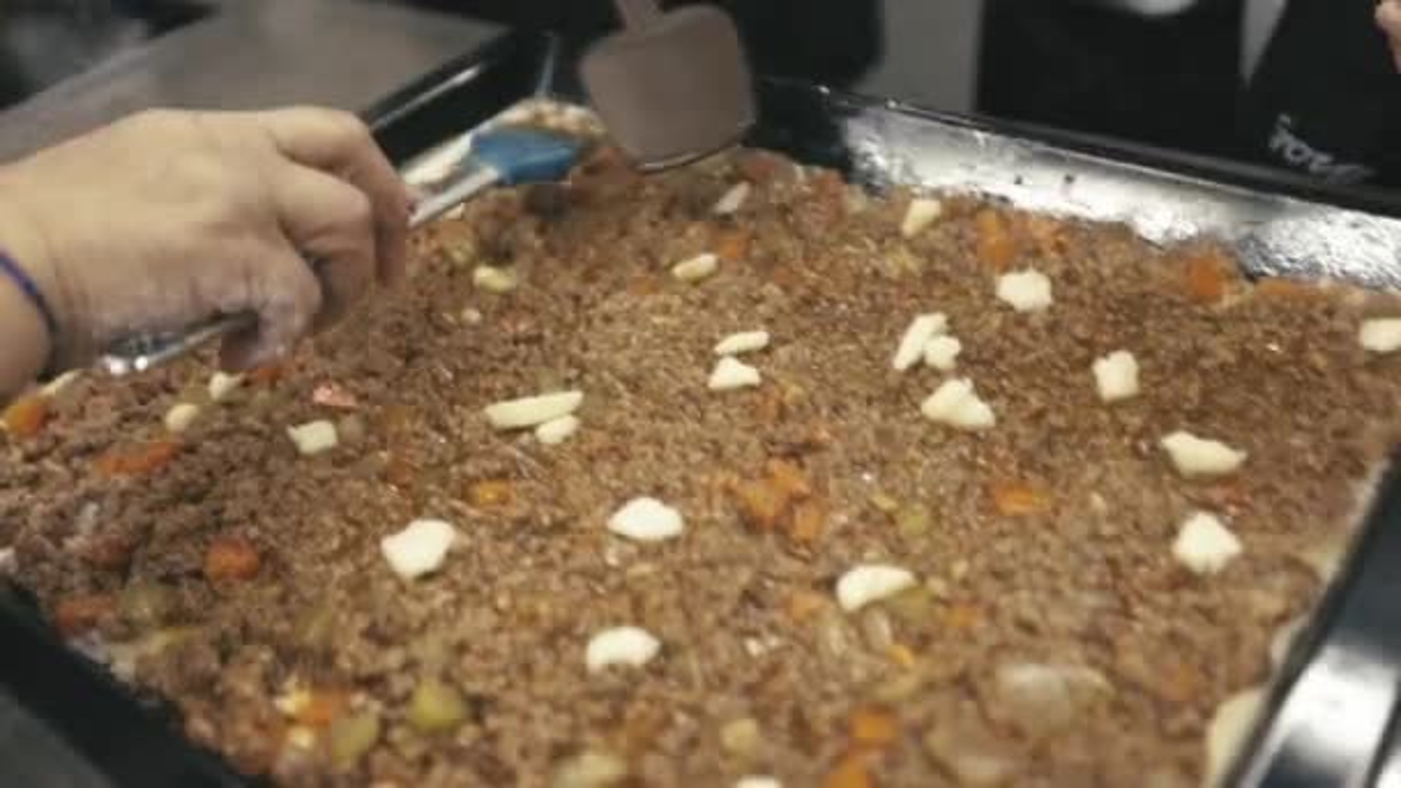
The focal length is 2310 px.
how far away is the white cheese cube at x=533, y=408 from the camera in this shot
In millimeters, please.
about 873 mm
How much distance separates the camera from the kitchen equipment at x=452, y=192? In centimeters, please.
about 96.5 cm
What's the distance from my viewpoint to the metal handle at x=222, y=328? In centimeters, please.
about 78.7 cm
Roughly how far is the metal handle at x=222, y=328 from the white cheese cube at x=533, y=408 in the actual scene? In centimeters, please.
about 13.4 cm
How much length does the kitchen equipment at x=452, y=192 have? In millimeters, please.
about 224 mm
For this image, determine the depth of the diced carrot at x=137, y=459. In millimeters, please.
about 875 mm
